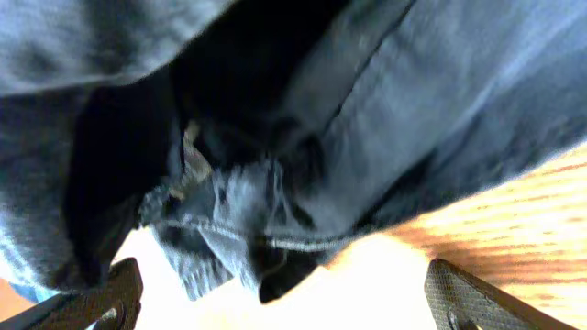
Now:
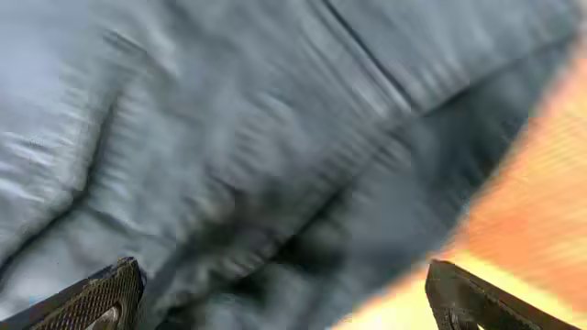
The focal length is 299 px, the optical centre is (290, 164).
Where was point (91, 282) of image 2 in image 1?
on the gripper
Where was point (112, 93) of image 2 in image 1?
out of view
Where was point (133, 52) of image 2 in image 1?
out of view
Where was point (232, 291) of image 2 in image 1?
[245, 155]
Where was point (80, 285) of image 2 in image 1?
on the gripper
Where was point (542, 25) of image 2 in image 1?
out of view
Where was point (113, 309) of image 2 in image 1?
on the gripper
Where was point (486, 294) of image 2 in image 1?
on the gripper
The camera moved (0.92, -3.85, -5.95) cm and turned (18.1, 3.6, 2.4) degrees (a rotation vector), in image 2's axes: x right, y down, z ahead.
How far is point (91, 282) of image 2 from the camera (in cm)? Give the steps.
Match in image 1: it moves with the camera, so can't triangulate
Estimated depth ≈ 7.2 cm
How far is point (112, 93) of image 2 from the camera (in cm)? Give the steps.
Match in image 1: out of view, so can't triangulate
Estimated depth ≈ 19.1 cm
